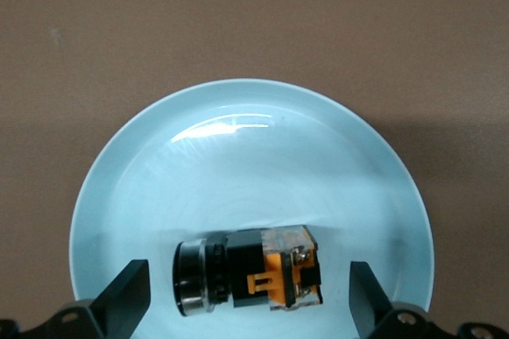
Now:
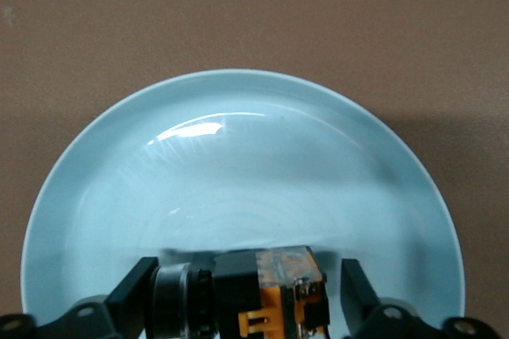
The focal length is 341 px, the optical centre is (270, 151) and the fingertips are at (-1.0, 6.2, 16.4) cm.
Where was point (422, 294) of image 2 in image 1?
[401, 264]
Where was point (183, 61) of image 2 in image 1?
[199, 71]
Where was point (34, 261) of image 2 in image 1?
[79, 241]
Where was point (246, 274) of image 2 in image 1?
[253, 245]
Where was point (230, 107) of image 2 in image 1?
[240, 109]
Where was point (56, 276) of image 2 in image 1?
[96, 252]
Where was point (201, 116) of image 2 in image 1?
[215, 117]
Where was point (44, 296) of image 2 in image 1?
[87, 268]
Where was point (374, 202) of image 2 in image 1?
[361, 189]
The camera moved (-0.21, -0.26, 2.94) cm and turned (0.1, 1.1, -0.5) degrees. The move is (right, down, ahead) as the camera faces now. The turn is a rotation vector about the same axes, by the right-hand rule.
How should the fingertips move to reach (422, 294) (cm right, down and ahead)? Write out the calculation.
In image 1: (401, 264)
Lens distortion: small
Corrected for the turn = (401, 264) rotated by (-0.1, -1.1, 0.5) degrees = (393, 265)
Shift in x = 393 - 422 = -29 px
Pixels from centre = 393 - 270 = 123 px
Depth = (focal length · move right - pixels from centre · move ahead) / shift = (341 · (-0.21) - 123 · 2.94) / (-29) = (-71.61 - 361.62) / (-29) = -433.23 / (-29) = 14.9 cm
Right of the camera ≈ 6.8 cm
Down from the camera ≈ 6.4 cm
From the fingertips = (right, down, depth) - fingertips = (6.8, 6.4, 14.9) - (-1.0, 6.2, 16.4) = (7.8, 0.2, -1.5) cm
Would closing now pinch that exact spot? no
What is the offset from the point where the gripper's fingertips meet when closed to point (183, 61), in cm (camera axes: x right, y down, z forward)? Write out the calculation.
In image 1: (199, 71)
Lens distortion: small
Corrected for the turn = (199, 71) rotated by (-0.1, -1.1, 0.5) degrees = (193, 71)
Shift in x = 193 - 183 = 10 px
Pixels from centre = 193 - 270 = -77 px
Depth = (focal length · move right - pixels from centre · move ahead) / shift = (341 · (-0.21) - (-77) · 2.94) / 10 = (-71.61 - (-226.38)) / 10 = 154.77 / 10 = 15.5 cm
Right of the camera = (x - centre x) · depth / focal length = (183 - 270) · 15.5 / 341 = -4.0 cm
Down from the camera = (y - centre y) · depth / focal length = (61 - 151) · 15.5 / 341 = -4.1 cm
From the fingertips = (right, down, depth) - fingertips = (-4.0, -4.1, 15.5) - (-1.0, 6.2, 16.4) = (-3.0, -10.3, -0.9) cm
Would closing now pinch that exact spot? no
